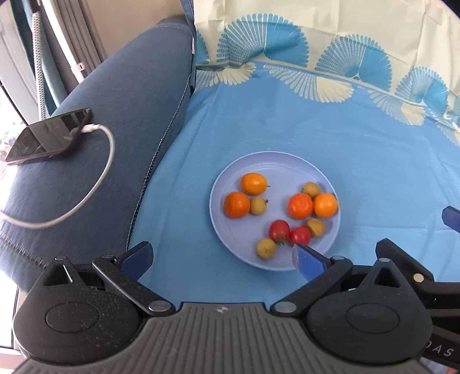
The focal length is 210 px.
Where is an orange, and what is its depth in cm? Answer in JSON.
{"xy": [237, 204], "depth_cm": 28.3}
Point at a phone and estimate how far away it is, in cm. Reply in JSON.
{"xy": [53, 137], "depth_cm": 18.9}
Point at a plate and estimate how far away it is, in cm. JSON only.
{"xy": [286, 172], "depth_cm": 33.2}
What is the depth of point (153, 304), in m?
0.061
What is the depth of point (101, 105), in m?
0.242
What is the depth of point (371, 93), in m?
0.452
